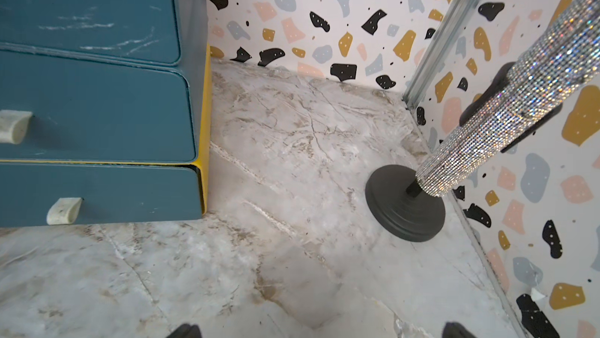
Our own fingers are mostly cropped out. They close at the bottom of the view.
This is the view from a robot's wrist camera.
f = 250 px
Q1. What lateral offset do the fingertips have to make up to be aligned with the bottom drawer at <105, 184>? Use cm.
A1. 16.8 centimeters left

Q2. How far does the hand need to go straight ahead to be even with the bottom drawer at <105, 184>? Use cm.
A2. around 11.2 centimeters

